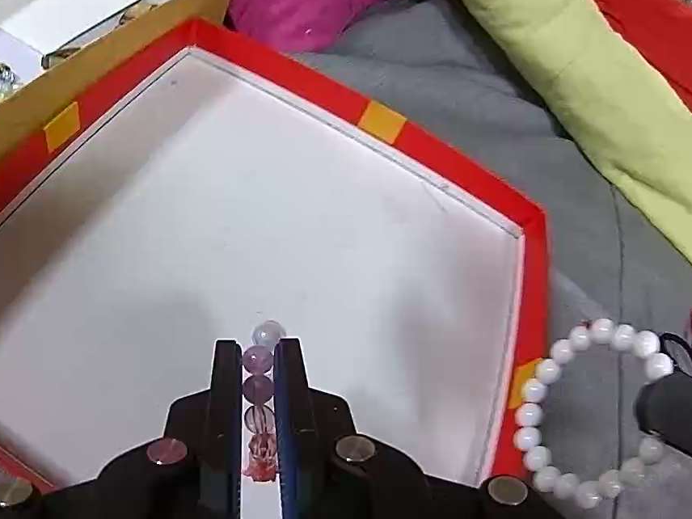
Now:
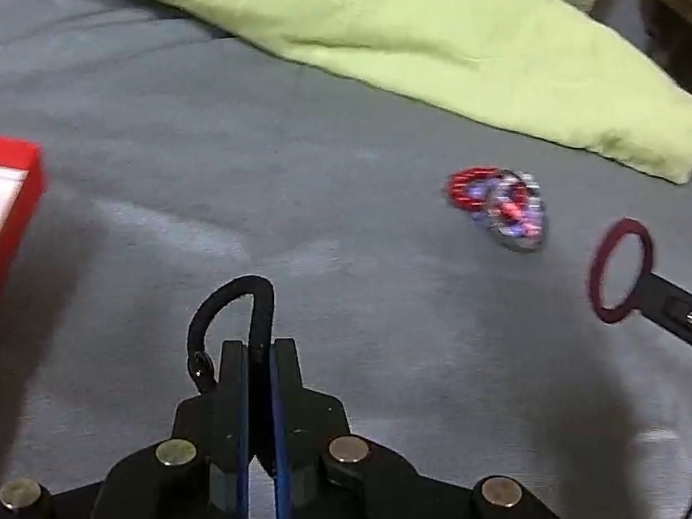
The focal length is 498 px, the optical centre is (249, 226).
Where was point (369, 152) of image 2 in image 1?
[656, 277]
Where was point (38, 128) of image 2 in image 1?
hidden
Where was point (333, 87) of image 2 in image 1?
[631, 213]
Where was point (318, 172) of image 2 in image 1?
[638, 284]
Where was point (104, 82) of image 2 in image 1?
[512, 150]
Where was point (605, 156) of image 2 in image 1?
out of view
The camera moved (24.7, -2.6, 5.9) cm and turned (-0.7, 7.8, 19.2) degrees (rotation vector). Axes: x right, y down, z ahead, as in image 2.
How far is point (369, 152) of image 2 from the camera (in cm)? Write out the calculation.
In image 1: (656, 277)
Lens distortion: too large to triangulate
Depth by eye: about 34.8 cm
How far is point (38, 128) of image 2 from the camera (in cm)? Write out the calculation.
In image 1: hidden, so can't triangulate
Depth by eye: about 30.3 cm
